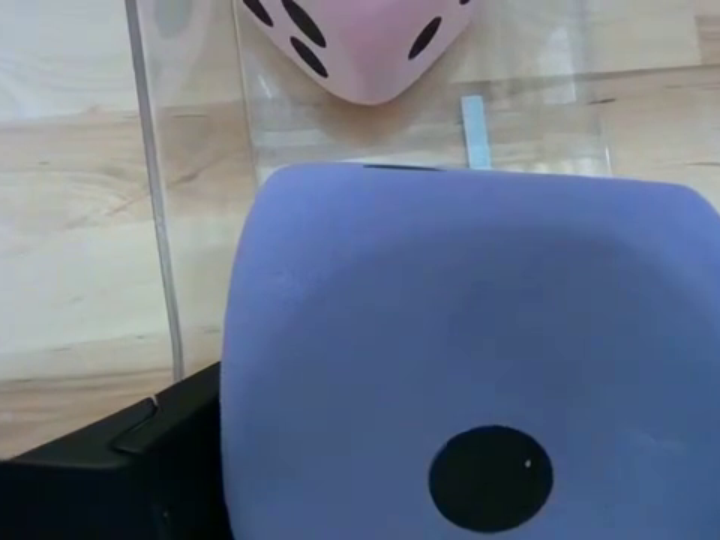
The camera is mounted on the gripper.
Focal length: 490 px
Operator: Is the separation between the purple dotted die at <491, 345> and the tool tip below 6.6 centimetres?
Robot: Yes.
Operator: How far laterally do the gripper fingers have to travel to be aligned with the pink die at <363, 36> in cm?
Robot: left by 2.8
Operator: In the end effector frame, what up/down move lines me up with the pink die at <363, 36> in cm?
Robot: up by 7.2
Operator: how far do I still have to push forward to be even with the pink die at <363, 36>
Measure in cm. Number only.
Robot: 5.2
